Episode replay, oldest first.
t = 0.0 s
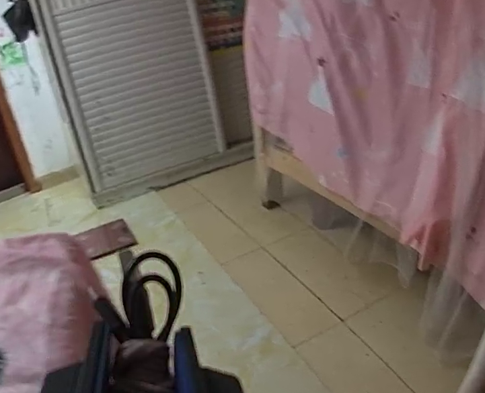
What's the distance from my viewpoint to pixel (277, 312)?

4.3 feet

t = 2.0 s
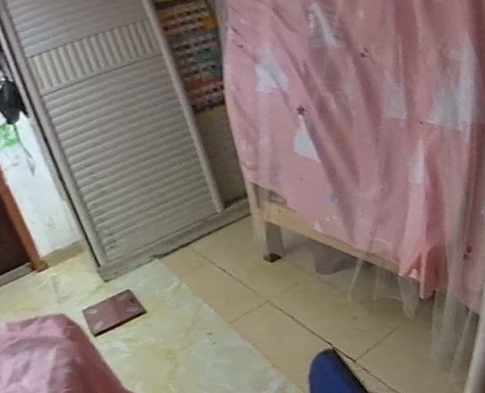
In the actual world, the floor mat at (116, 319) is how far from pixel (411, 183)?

4.5 feet

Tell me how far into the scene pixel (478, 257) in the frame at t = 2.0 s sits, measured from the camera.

3.0 feet

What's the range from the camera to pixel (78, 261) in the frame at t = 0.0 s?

1.1 feet

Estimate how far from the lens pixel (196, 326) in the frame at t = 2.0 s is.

5.2 feet

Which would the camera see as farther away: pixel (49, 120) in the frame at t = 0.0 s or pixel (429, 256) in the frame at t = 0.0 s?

Pixel (49, 120) in the frame at t = 0.0 s

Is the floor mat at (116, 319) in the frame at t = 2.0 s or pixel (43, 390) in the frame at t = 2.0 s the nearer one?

Pixel (43, 390) in the frame at t = 2.0 s

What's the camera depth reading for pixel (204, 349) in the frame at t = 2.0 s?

4.7 feet

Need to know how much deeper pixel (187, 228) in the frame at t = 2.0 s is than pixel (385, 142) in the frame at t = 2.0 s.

3.8 feet

